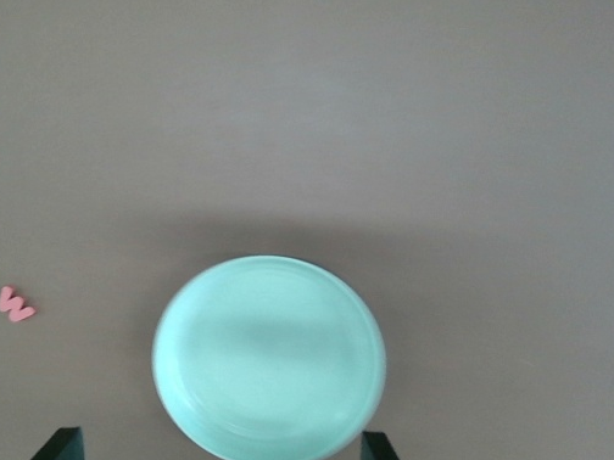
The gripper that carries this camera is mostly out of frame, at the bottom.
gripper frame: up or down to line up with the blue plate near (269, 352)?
It's down in the gripper's frame.

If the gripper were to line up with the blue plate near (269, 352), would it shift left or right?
Easy: right.

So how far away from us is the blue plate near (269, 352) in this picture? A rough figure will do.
43 cm, roughly.

